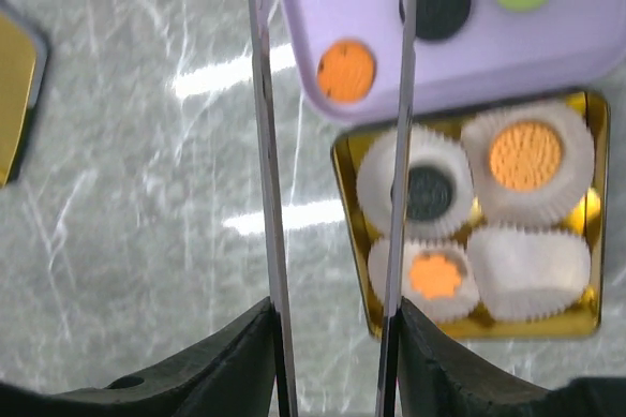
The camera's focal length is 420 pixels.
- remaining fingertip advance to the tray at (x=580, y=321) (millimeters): 84
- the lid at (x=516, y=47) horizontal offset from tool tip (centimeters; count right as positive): 11.2
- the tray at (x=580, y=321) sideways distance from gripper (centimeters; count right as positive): 17.8
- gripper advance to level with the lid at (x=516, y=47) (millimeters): 200
